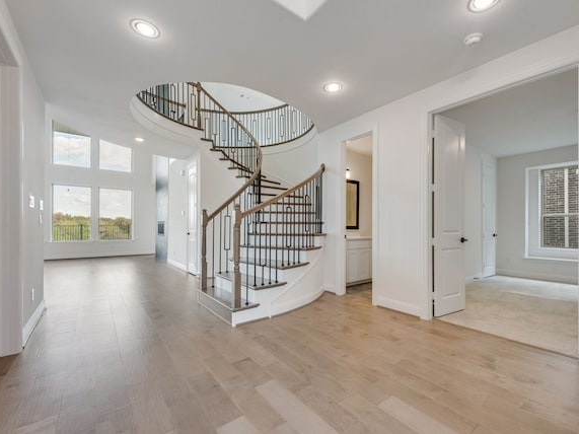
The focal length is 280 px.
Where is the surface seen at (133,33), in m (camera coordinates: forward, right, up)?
(2.33, -1.27, 1.49)

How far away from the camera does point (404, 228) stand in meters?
3.30

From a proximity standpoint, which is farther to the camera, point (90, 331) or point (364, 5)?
point (90, 331)

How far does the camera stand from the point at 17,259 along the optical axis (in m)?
2.39

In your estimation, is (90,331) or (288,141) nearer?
(90,331)

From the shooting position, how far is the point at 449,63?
101 inches

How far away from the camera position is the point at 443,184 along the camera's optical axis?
3206 mm

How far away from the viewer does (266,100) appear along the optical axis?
836 cm

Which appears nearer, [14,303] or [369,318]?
[14,303]

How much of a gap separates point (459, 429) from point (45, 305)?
4.59m

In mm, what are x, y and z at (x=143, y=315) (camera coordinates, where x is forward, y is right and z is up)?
(3349, -1703, -1160)

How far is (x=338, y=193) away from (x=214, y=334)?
256 cm

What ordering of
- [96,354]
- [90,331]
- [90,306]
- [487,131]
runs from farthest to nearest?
[487,131] → [90,306] → [90,331] → [96,354]

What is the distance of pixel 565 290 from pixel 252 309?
5108 millimetres

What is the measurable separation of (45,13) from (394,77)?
2.99 m

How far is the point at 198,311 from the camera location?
3.49m

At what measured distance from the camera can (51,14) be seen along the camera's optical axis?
2161mm

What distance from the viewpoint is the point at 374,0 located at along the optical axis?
6.06 ft

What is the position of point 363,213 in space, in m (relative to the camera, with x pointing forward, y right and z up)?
(5.81, 1.58, 0.08)

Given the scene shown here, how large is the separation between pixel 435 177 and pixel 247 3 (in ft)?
8.33

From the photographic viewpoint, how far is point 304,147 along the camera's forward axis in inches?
243

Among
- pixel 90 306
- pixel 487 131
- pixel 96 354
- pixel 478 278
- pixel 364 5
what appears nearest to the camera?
pixel 364 5

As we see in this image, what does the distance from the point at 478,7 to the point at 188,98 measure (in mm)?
5183
